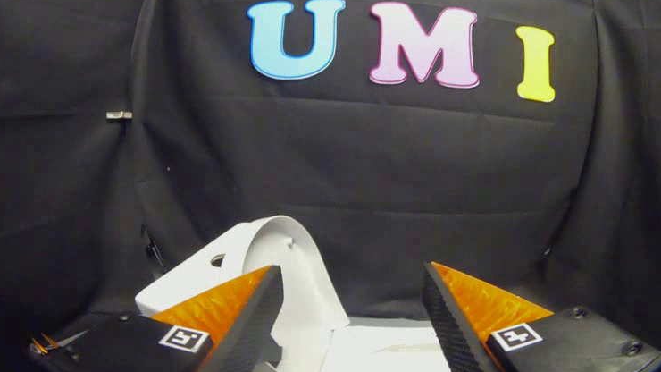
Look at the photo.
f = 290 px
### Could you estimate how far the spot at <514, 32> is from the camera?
68.7 cm

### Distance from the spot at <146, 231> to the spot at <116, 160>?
40.3 cm

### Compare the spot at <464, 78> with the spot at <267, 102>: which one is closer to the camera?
the spot at <464, 78>

